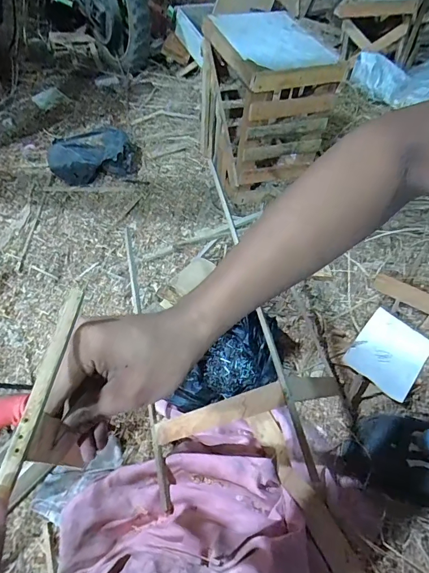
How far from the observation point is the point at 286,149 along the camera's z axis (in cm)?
83.3

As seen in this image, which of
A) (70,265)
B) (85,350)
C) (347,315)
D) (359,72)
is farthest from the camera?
(359,72)

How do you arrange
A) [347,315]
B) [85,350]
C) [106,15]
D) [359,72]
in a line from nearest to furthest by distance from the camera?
[85,350] < [347,315] < [359,72] < [106,15]

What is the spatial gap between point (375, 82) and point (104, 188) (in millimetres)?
894

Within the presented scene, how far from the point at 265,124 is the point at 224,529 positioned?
2.279 ft

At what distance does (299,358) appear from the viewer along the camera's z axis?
63.0 centimetres

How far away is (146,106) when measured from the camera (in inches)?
50.03

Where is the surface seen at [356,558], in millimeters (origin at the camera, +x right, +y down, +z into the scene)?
(175, 335, 453)

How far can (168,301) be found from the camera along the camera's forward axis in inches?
23.76

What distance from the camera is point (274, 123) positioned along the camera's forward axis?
760 millimetres

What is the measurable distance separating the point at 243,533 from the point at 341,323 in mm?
383

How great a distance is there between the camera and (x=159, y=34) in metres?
1.50

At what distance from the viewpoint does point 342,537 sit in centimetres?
46.7

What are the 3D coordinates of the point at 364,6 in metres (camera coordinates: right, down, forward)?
(0.457, -0.852, 1.177)

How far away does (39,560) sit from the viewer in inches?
18.26

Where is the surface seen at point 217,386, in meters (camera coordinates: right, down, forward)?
(0.005, 0.155, 0.579)

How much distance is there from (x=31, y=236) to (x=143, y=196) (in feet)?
0.87

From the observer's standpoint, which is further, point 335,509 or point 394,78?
point 394,78

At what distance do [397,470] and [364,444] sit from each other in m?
0.05

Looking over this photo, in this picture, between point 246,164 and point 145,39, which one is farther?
point 145,39

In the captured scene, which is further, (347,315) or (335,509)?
(347,315)

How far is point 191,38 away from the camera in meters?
1.37

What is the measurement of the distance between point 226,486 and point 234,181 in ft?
2.15
